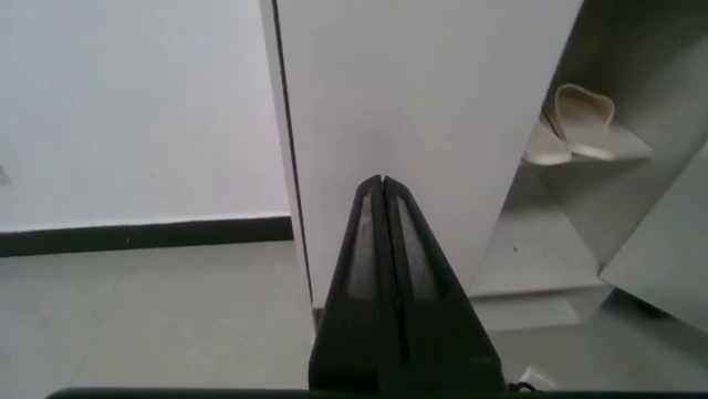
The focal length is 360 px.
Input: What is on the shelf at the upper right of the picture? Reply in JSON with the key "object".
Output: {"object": "slippers"}
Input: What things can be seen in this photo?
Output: A white cabinet with an open door, a pair of pale slippers on a shelf, a white wall with a dark baseboard, a light floor and a black gripper.
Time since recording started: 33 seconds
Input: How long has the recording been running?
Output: 33 seconds
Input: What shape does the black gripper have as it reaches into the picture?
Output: It tapers to a narrow tip, like a tall, thin triangle.
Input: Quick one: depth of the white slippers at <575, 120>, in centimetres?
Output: 46.3 cm
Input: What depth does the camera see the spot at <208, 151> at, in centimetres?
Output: 57.9 cm
